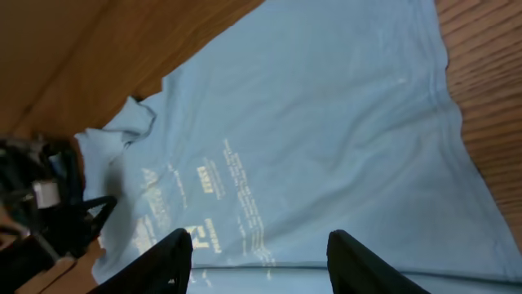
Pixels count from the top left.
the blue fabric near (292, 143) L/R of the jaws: right
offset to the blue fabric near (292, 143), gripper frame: right by 3.9 cm, then down by 5.7 cm, then forward by 21.7 cm
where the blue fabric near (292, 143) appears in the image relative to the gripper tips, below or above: above
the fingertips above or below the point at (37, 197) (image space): below
